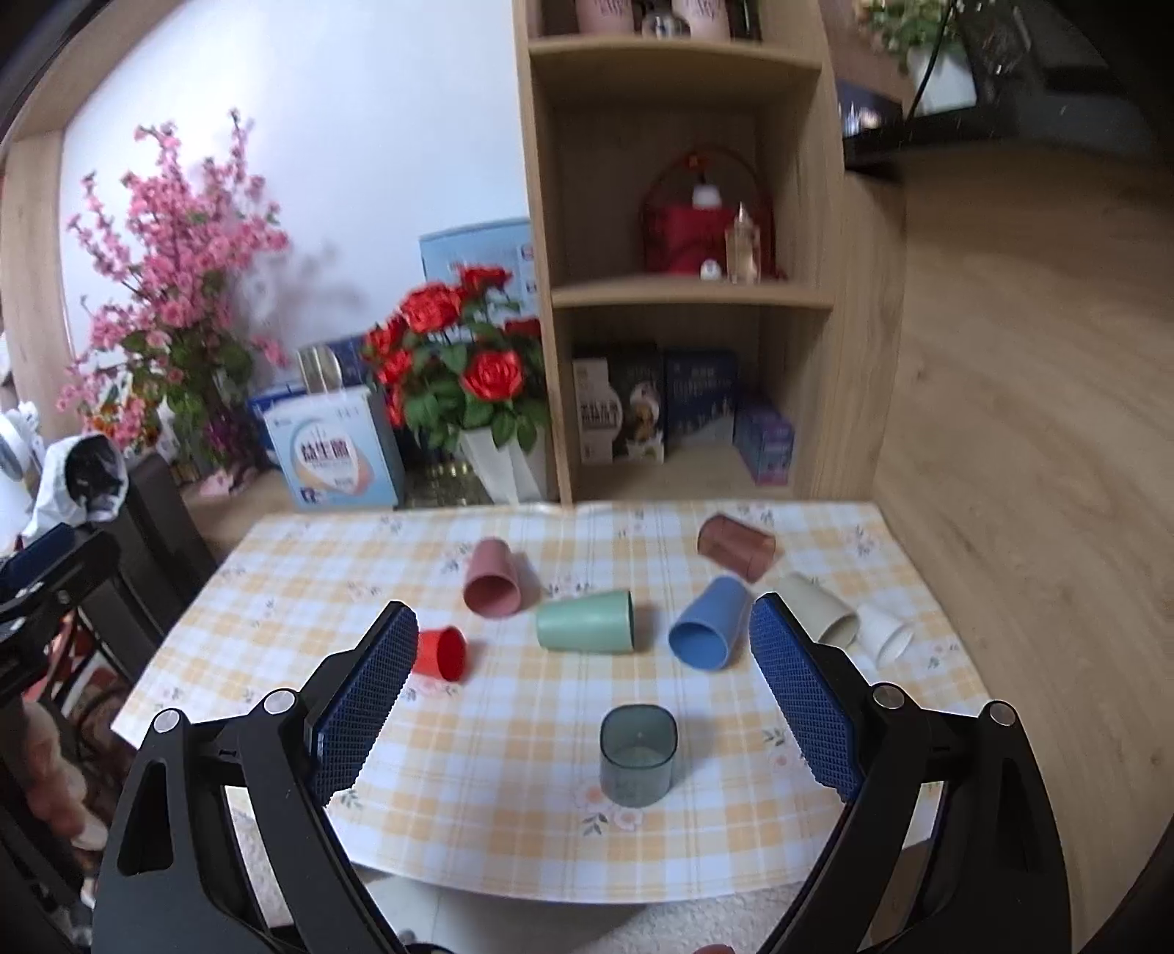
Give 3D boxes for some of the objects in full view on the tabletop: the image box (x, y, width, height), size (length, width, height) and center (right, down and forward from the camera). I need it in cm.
1. dark green transparent cup: [600, 704, 79, 104], [7.2, 6.5, 8.8], [4.6, 24.0, 33.1] cm
2. white cup: [856, 603, 57, 63], [7.9, 4.9, 5.7], [33.9, 18.6, 41.7] cm
3. light green cup: [536, 590, 98, 64], [10.2, 4.1, 7.1], [-0.1, 16.8, 48.2] cm
4. blue cup: [668, 576, 82, 95], [9.4, 7.1, 7.0], [14.3, 15.8, 48.0] cm
5. pink cup: [464, 538, 58, 81], [8.8, 6.8, 7.1], [-11.7, 12.6, 57.2] cm

